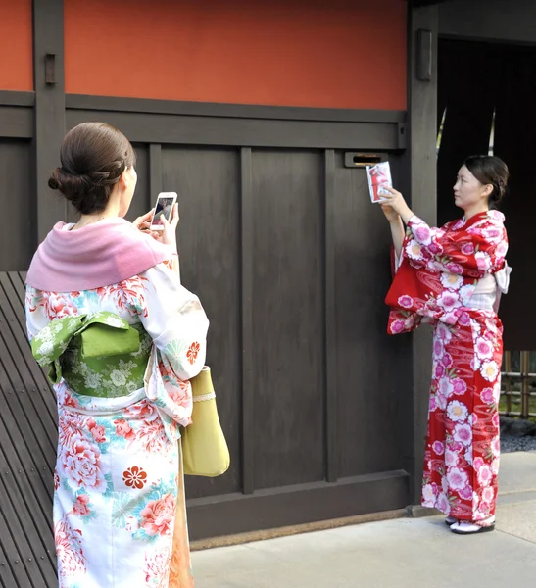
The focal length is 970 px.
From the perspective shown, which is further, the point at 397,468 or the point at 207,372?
the point at 397,468

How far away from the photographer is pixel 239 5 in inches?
181

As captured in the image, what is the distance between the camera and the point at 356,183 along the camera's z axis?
505 cm

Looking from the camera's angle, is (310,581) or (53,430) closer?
(53,430)

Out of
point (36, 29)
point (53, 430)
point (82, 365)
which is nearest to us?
point (82, 365)

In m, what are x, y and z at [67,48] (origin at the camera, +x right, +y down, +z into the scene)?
(-0.87, -1.06, 4.18)

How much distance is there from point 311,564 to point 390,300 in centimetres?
138

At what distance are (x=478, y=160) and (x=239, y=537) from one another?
7.32 feet

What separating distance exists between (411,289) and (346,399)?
26.4 inches

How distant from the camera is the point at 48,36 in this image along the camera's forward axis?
4.10 metres

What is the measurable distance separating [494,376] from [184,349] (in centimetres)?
261

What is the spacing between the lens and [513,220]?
7.02 m

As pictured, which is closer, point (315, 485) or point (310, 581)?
point (310, 581)

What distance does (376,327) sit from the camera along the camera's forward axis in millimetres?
5113

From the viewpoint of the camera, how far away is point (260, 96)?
15.5ft

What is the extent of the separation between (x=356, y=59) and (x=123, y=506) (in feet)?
9.90

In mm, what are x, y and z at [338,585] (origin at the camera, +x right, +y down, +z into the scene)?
(295, 1220, 4047)

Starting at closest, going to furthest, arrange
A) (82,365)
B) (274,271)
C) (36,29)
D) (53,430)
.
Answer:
(82,365) < (53,430) < (36,29) < (274,271)

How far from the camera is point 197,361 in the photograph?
2719mm

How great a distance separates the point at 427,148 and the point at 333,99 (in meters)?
0.58

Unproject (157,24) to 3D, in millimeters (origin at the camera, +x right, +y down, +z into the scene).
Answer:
(-504, -1230, 4406)

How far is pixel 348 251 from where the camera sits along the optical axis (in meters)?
5.02

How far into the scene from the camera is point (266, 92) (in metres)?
4.73
